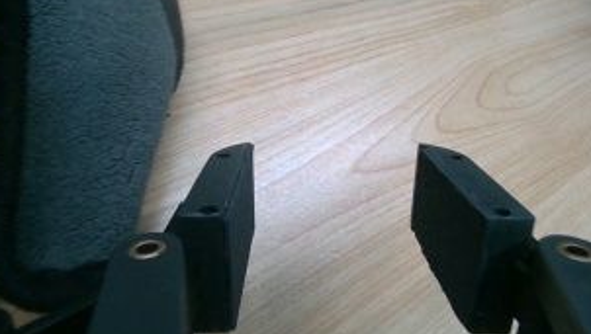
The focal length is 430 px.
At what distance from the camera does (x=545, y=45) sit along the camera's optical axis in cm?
23.2

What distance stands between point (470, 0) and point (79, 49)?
0.216 meters

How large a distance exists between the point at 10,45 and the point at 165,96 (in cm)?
4.6

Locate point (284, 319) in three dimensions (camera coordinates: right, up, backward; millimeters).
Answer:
(-3, -42, -119)

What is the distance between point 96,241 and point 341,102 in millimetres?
106

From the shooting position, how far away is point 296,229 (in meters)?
0.136

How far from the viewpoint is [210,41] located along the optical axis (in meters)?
0.178

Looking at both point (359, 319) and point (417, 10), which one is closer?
point (359, 319)

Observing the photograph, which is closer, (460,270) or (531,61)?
(460,270)

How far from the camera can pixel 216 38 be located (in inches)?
7.09

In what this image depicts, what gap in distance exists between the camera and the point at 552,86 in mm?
211

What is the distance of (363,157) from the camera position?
0.159 metres

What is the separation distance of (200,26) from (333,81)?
0.063 m

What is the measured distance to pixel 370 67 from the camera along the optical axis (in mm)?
190

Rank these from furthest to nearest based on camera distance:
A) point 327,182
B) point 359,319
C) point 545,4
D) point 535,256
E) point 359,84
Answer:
1. point 545,4
2. point 359,84
3. point 327,182
4. point 359,319
5. point 535,256

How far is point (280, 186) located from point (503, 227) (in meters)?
0.085

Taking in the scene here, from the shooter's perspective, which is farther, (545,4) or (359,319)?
(545,4)

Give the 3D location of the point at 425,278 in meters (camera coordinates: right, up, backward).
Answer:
(0.041, -0.035, -0.136)

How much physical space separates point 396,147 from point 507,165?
0.048 metres

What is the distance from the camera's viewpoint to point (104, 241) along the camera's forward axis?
0.110 metres

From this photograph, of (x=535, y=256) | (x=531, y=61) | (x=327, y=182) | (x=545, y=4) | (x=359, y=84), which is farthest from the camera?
(x=545, y=4)

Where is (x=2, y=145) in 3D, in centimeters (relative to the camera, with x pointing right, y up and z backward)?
(-6.4, 0.5, -9.2)

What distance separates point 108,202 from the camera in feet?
0.378
